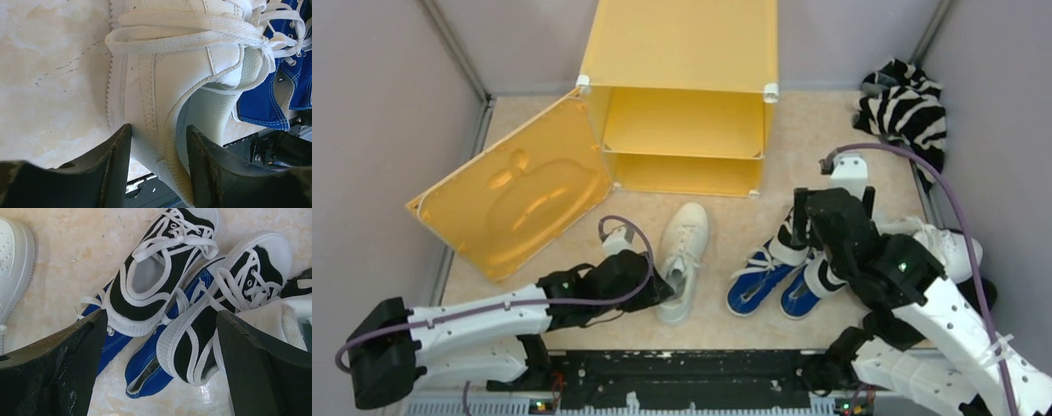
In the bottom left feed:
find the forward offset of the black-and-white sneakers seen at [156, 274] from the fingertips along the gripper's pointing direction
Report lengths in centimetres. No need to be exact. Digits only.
10

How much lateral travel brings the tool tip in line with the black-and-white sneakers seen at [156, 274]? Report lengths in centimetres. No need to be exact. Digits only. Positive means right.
-1

